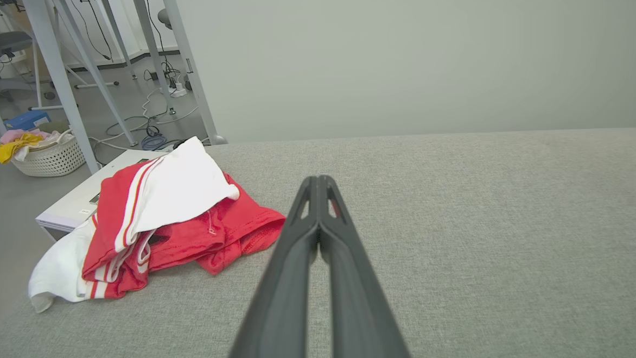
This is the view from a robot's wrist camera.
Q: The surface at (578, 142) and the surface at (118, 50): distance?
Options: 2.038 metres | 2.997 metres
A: 2.997 metres
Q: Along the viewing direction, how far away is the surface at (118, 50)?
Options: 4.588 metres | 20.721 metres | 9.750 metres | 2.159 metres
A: 2.159 metres
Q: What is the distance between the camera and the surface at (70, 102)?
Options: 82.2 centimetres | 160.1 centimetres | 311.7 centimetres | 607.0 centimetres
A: 82.2 centimetres
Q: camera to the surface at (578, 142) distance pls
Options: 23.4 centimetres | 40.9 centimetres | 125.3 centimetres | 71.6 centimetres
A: 40.9 centimetres
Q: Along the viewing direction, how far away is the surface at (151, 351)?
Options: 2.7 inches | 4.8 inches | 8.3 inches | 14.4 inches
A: 8.3 inches
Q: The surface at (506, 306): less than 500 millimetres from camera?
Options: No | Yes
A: Yes
